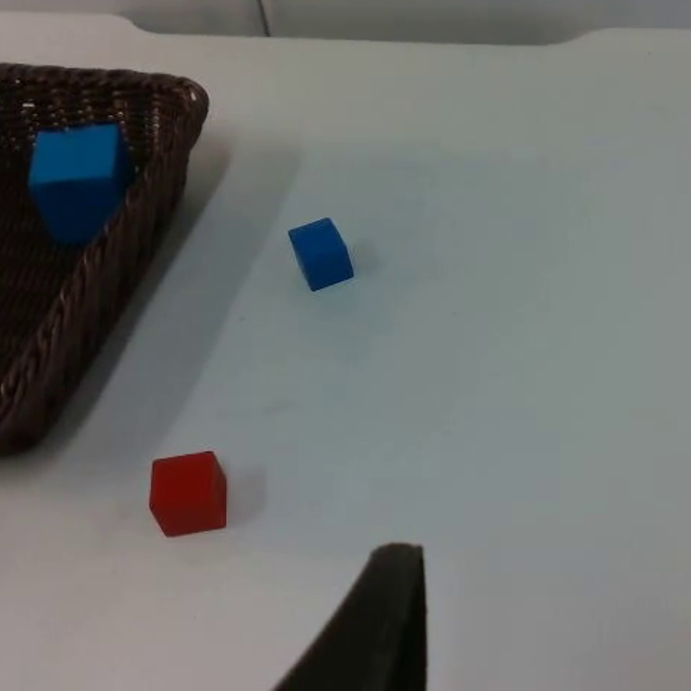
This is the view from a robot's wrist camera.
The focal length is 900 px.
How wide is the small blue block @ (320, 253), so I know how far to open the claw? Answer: 31 millimetres
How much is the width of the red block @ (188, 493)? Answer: 36 millimetres
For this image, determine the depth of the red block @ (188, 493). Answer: 425 millimetres
